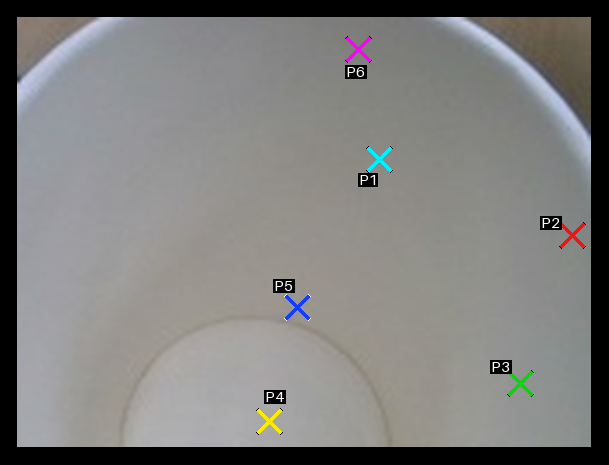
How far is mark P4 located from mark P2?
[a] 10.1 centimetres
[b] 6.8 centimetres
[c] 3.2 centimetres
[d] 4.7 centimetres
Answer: [b]
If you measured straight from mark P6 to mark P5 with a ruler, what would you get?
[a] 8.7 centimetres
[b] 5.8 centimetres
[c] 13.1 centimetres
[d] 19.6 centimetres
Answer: [b]
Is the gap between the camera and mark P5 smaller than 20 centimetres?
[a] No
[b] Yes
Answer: [b]
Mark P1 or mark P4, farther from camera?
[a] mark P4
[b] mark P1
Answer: [a]
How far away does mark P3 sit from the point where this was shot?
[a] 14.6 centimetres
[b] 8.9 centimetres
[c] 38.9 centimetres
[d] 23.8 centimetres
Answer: [b]
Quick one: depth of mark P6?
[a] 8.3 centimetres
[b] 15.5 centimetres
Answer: [a]
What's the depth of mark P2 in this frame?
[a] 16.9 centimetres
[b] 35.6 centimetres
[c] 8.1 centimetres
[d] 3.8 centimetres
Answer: [c]
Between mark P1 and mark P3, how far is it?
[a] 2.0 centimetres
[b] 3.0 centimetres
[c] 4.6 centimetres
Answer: [b]
